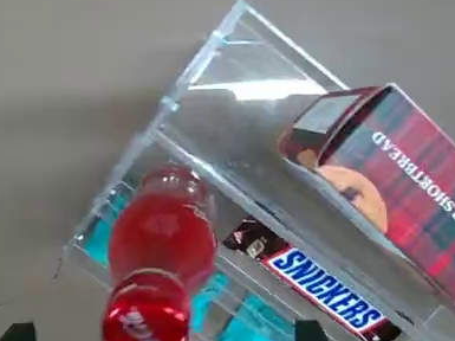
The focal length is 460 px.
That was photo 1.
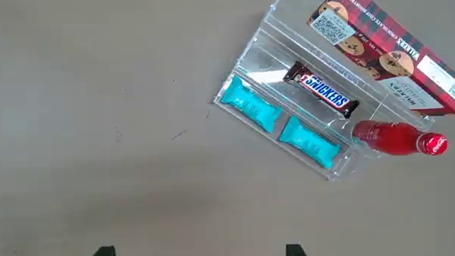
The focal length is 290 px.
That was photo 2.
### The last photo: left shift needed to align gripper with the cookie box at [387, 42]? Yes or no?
No.

